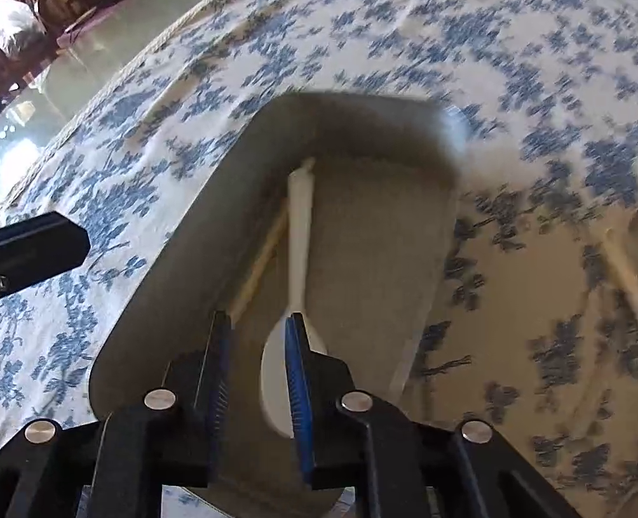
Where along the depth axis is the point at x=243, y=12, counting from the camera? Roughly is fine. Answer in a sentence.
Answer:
It's roughly 46 centimetres from the lens.
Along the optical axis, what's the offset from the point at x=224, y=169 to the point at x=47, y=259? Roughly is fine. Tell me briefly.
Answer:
Close to -9 centimetres.
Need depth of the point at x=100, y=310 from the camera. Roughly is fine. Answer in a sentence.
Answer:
I'd say 23 centimetres.
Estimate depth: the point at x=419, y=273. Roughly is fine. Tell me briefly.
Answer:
About 20 centimetres.
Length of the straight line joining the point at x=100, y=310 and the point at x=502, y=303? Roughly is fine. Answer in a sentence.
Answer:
It's about 24 centimetres.
